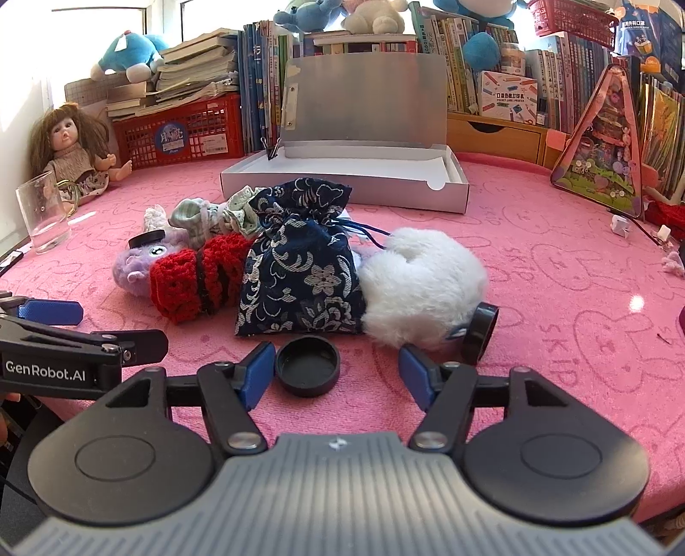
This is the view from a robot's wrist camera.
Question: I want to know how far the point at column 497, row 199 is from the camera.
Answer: The distance from the camera to the point at column 497, row 199 is 37.8cm.

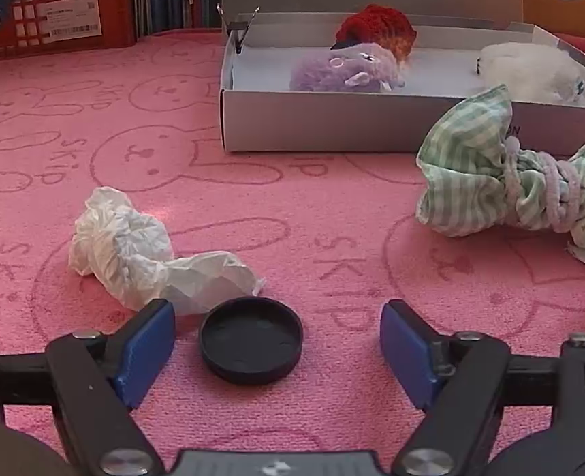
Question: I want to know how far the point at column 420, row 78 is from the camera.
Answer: The distance from the camera to the point at column 420, row 78 is 38.2cm.

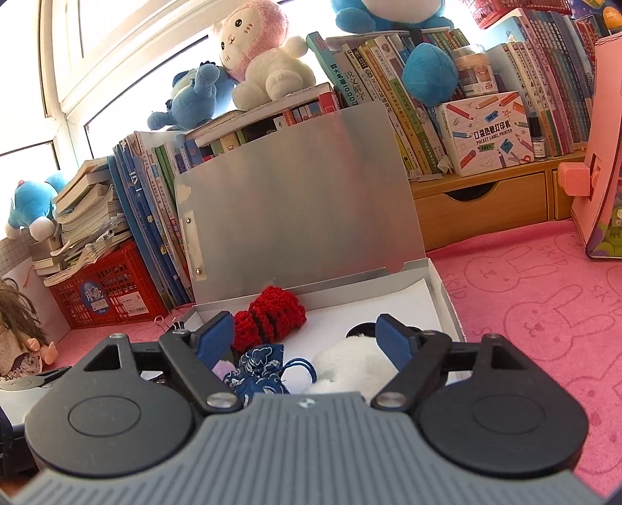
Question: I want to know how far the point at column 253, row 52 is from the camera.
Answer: The distance from the camera to the point at column 253, row 52 is 38.0cm.

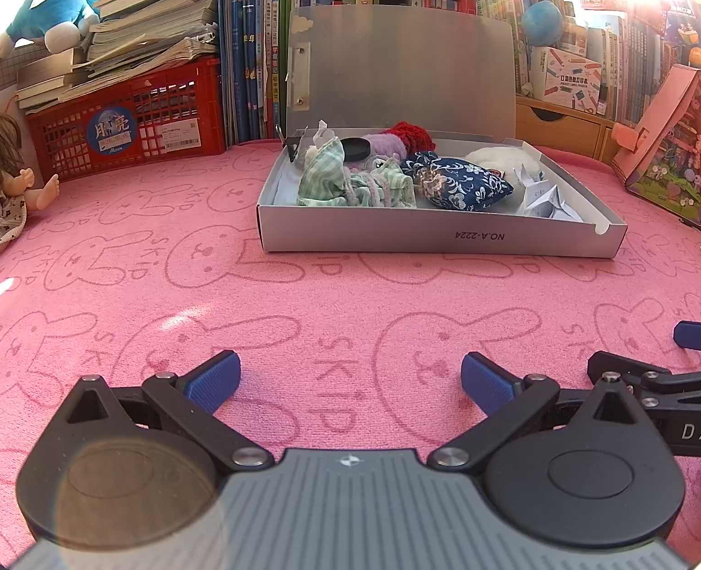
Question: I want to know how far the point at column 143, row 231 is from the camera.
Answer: The distance from the camera to the point at column 143, row 231 is 25.9cm.

